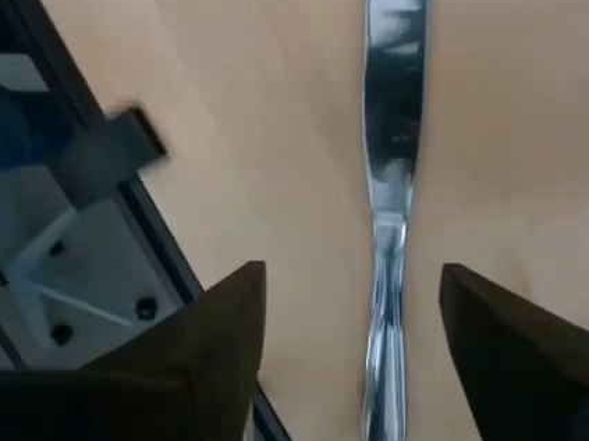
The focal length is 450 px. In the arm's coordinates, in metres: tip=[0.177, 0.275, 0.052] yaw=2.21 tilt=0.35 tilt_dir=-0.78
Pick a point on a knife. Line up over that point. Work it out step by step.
Knife: at (394, 156)
Going straight down, the gripper lands at: (395, 197)
Error right in the picture ≈ -0.002 m
Error up in the picture ≈ 0.014 m
Picture right, in the arm's axes = (cos(yaw), sin(yaw)) = (cos(2.21), sin(2.21)) = (-0.597, 0.803)
Picture up, in the arm's axes = (-sin(yaw), cos(yaw)) = (-0.803, -0.597)
Move = error right × picture right + error up × picture up = -0.002 × (-0.597, 0.803) + 0.014 × (-0.803, -0.597) = (-0.010, -0.010) m
Target = tip + move = (0.177, 0.275) + (-0.010, -0.010) = (0.167, 0.265) m
Length of the move = √((-0.010)² + (-0.010)²) = 0.014 m
Already lined up (within 0.02 m)? 0.014 < 0.02, so yes
